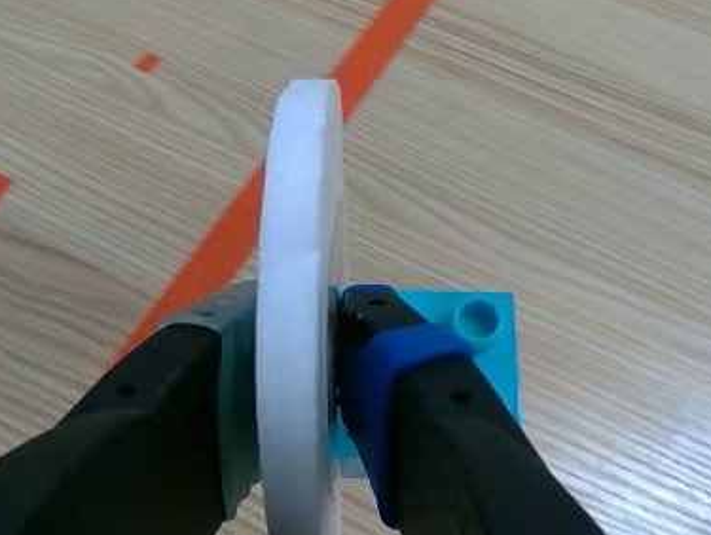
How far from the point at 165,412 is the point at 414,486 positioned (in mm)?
33

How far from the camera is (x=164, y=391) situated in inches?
3.59

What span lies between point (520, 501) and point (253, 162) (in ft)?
0.859

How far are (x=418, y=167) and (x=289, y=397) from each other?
231 mm

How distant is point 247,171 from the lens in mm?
313

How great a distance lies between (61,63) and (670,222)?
276mm

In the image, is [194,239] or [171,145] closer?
[194,239]

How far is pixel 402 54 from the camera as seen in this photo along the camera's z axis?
1.139ft

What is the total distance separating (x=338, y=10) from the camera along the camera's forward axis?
36.0 cm

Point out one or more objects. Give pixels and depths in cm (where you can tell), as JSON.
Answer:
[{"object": "thin white round disc", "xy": [302, 200], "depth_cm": 9.9}, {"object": "small blue plastic block", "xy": [478, 338]}]

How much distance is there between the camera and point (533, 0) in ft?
1.202

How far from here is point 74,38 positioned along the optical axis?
1.137 ft

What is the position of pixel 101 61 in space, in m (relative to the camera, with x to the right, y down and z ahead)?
(-0.114, -0.093, 0.340)

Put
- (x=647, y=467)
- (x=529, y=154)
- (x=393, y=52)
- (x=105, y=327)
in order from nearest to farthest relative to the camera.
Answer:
(x=647, y=467)
(x=105, y=327)
(x=529, y=154)
(x=393, y=52)

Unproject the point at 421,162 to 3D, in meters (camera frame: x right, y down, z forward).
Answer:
(0.028, -0.045, 0.318)

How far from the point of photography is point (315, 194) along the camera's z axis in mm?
100

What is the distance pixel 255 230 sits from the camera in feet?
0.982

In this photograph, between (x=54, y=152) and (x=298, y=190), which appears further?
(x=54, y=152)
